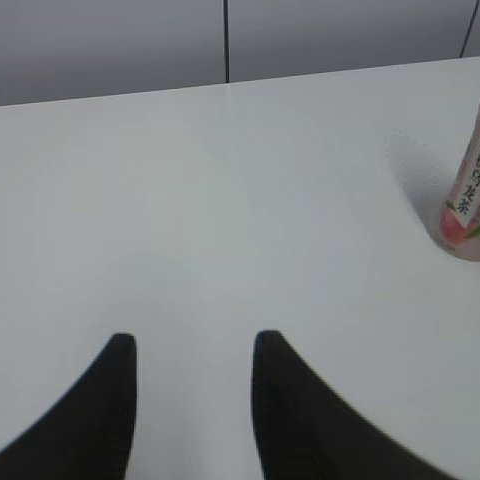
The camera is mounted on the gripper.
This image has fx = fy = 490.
Is the bottle at 470,222 rightward of where the gripper currently is?
A: Yes
B: No
Answer: A: Yes
How far does the arm still need to advance before the fingertips are even with the bottle at 470,222?
A: 29.7 centimeters
B: 17.3 centimeters
Answer: A: 29.7 centimeters
